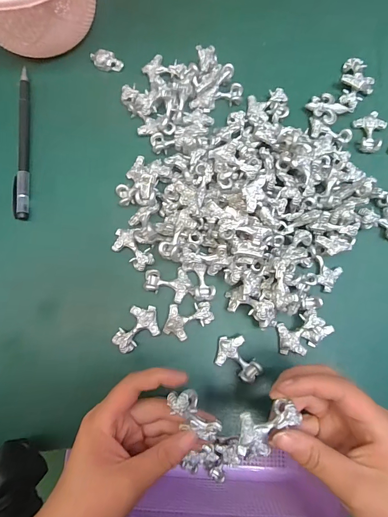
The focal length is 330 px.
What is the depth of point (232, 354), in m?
0.268
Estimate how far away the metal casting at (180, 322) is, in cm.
27.9
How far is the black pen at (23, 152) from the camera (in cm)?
30.9
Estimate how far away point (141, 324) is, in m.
0.269
